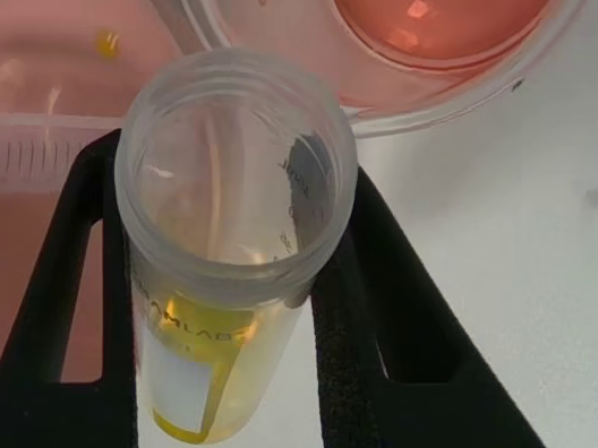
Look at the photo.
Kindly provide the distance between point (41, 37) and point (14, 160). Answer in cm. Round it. The distance is about 5 centimetres.
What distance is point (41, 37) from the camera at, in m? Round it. Close to 0.26 metres.
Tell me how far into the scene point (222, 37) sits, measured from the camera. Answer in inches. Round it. About 6 inches from the camera.
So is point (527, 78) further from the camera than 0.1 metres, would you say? Yes.
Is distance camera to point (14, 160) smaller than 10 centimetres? No.
